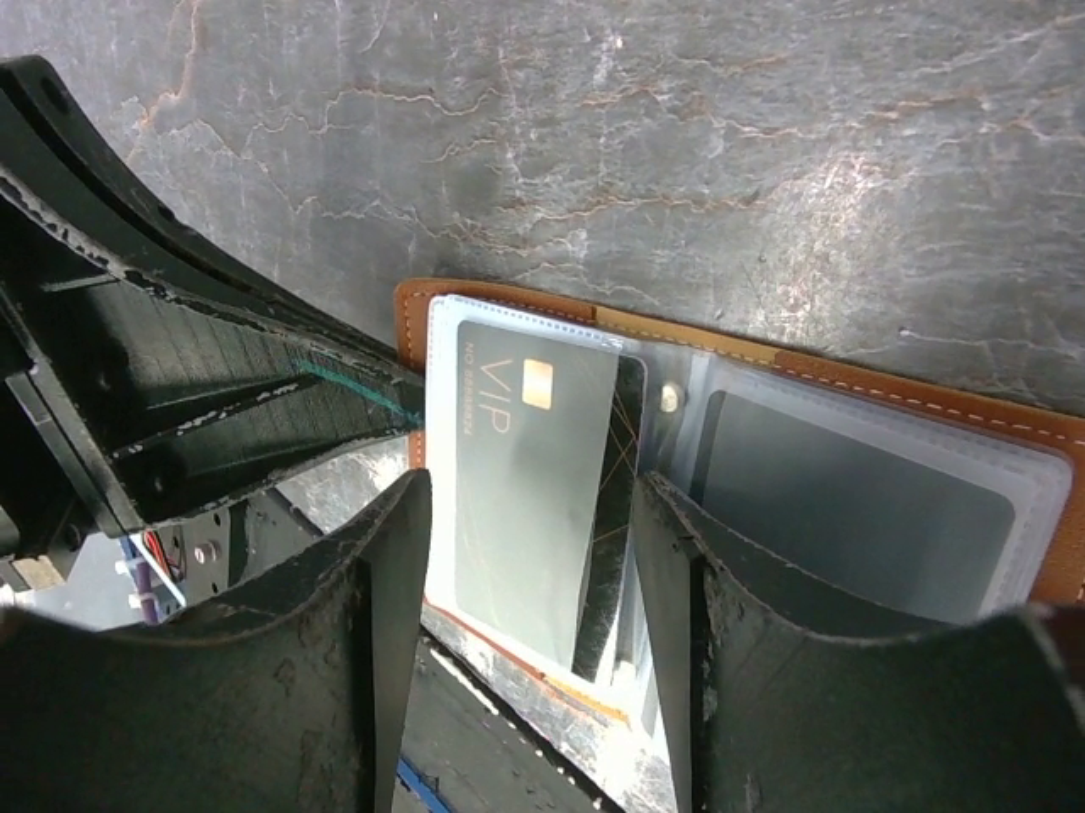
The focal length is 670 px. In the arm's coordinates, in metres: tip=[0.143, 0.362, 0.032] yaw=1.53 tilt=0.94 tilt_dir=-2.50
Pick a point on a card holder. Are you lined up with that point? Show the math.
Card holder: pixel (814, 370)
Spot straight below the gripper: (556, 477)
Gap right in the picture ≈ 0.053 m
Gap up in the picture ≈ 0.028 m
Picture right, in the arm's axes = (cos(yaw), sin(yaw)) = (cos(1.53), sin(1.53)) = (0.041, 0.999)
Picture up, in the arm's axes = (-sin(yaw), cos(yaw)) = (-0.999, 0.041)
Move = gap right * picture right + gap up * picture up = 0.053 * (0.041, 0.999) + 0.028 * (-0.999, 0.041) = (-0.026, 0.054) m
Goal = tip + move = (0.143, 0.362) + (-0.026, 0.054) = (0.117, 0.416) m
Distance to move = sqrt((-0.026)^2 + 0.054^2) = 0.060 m
Lined up (within 0.02 m)? 0.060 >= 0.02, so no
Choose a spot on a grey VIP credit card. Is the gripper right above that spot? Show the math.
Grey VIP credit card: pixel (526, 466)
Spot straight below the gripper: (556, 477)
Gap right in the picture ≈ -0.009 m
Gap up in the picture ≈ 0.001 m
Picture right, in the arm's axes = (cos(yaw), sin(yaw)) = (cos(1.53), sin(1.53)) = (0.041, 0.999)
Picture up, in the arm's axes = (-sin(yaw), cos(yaw)) = (-0.999, 0.041)
Move = gap right * picture right + gap up * picture up = -0.009 * (0.041, 0.999) + 0.001 * (-0.999, 0.041) = (-0.001, -0.009) m
Goal = tip + move = (0.143, 0.362) + (-0.001, -0.009) = (0.142, 0.353) m
Distance to move = sqrt((-0.001)^2 + (-0.009)^2) = 0.009 m
Lined up (within 0.02 m)? 0.009 < 0.02, so yes
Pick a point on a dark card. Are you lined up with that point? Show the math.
Dark card: pixel (848, 492)
Spot straight below the gripper: (556, 477)
Gap right in the picture ≈ 0.063 m
Gap up in the picture ≈ 0.009 m, after correcting for the viewing angle (in raw pixels, the point is below the landing spot)
Picture right, in the arm's axes = (cos(yaw), sin(yaw)) = (cos(1.53), sin(1.53)) = (0.041, 0.999)
Picture up, in the arm's axes = (-sin(yaw), cos(yaw)) = (-0.999, 0.041)
Move = gap right * picture right + gap up * picture up = 0.063 * (0.041, 0.999) + 0.009 * (-0.999, 0.041) = (-0.006, 0.063) m
Goal = tip + move = (0.143, 0.362) + (-0.006, 0.063) = (0.137, 0.425) m
Distance to move = sqrt((-0.006)^2 + 0.063^2) = 0.063 m
Lined up (within 0.02 m)? 0.063 >= 0.02, so no
